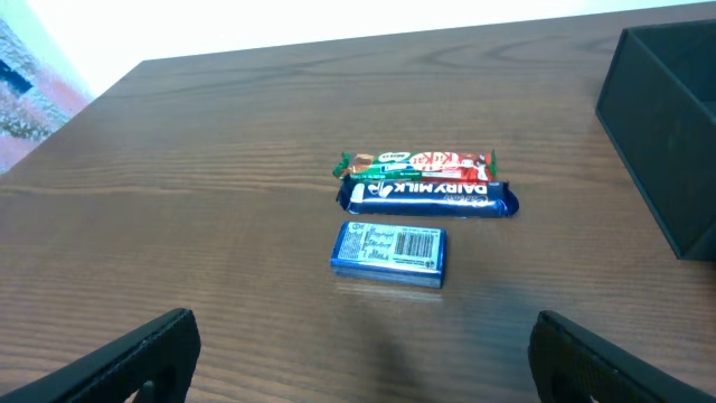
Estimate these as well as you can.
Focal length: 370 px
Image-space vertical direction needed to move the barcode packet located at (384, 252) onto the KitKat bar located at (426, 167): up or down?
up
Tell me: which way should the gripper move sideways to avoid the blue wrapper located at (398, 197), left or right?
left
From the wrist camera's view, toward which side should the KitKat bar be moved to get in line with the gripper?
left
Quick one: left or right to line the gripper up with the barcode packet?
right
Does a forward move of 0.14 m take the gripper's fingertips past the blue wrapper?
no
